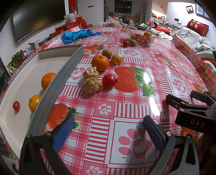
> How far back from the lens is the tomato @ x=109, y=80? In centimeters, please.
I'd estimate 13.6 cm.
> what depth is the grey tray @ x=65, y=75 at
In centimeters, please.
Around 14.6 cm.
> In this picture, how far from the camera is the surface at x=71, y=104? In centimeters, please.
It's roughly 12.8 cm from the lens.
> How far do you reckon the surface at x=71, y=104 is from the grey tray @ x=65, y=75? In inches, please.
That's roughly 2.4 in.
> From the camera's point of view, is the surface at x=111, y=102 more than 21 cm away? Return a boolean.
False
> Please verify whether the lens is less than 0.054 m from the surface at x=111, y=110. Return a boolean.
False
